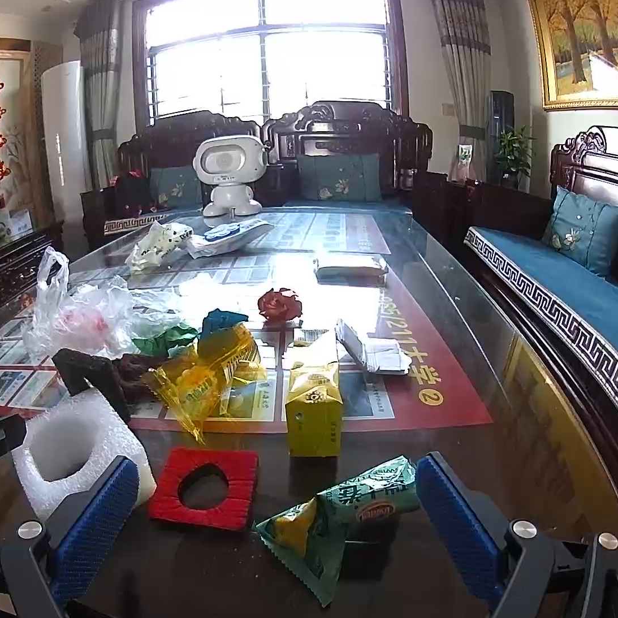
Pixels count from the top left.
Measured across, the yellow carton comes to 0.034 m.
The yellow carton is at a depth of 0.219 m.
